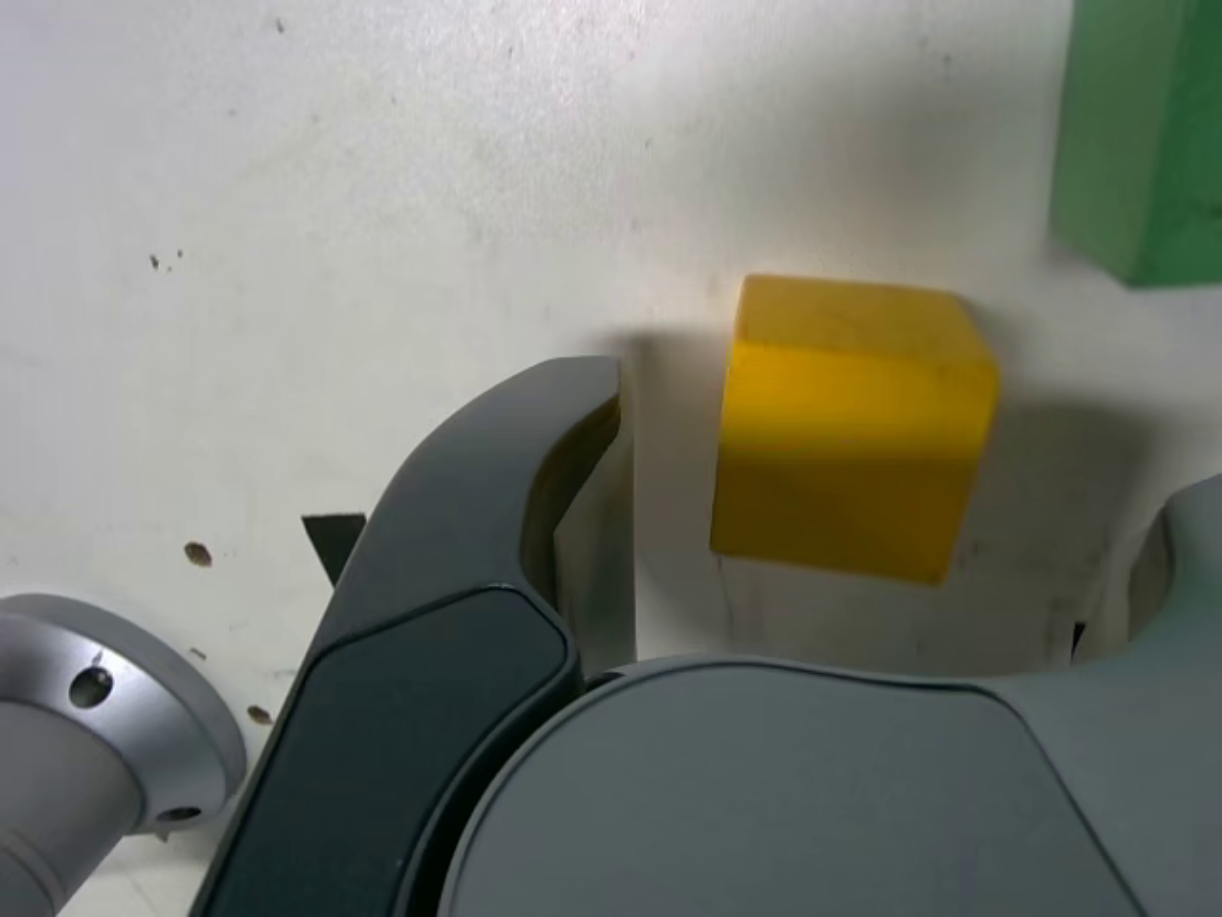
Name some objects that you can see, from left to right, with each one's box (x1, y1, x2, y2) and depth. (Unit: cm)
1. yellow block: [710, 275, 999, 583], 11.5 cm
2. green block: [1052, 0, 1222, 287], 9.6 cm

